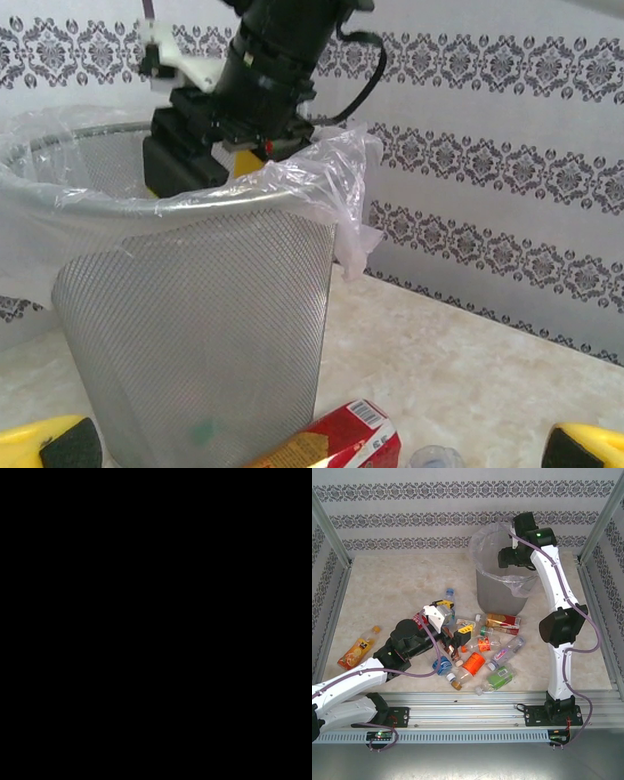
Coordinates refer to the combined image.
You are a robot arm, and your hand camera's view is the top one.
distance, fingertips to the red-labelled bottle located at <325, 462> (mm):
282
